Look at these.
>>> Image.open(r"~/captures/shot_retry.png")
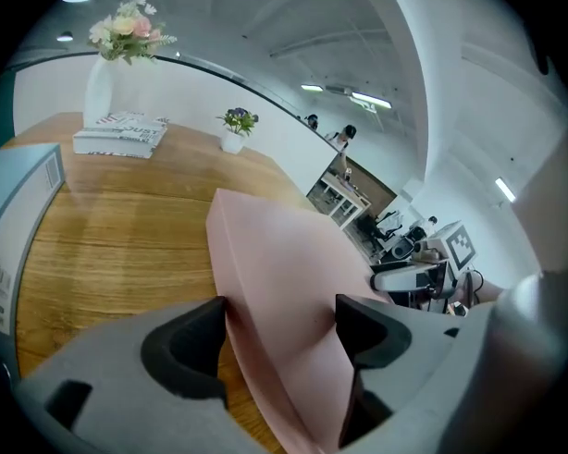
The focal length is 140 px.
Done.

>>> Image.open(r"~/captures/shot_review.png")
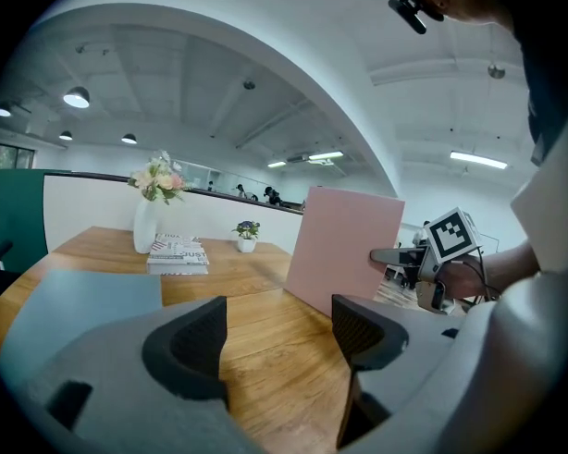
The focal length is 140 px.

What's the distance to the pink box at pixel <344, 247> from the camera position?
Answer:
12.1 inches
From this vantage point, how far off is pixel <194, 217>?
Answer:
23.8 inches
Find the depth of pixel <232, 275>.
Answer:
16.1 inches
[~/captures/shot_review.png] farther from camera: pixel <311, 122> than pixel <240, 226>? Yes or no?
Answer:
yes
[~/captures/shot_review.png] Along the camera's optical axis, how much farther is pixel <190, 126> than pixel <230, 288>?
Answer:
138.4 inches
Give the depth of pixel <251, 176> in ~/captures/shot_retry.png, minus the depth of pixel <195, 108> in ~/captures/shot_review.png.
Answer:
-99.4 inches
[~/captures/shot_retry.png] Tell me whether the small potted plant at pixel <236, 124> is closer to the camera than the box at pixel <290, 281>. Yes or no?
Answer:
no
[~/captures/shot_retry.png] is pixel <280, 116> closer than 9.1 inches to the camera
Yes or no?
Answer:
no
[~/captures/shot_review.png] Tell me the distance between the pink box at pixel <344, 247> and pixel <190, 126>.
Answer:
249.0 inches
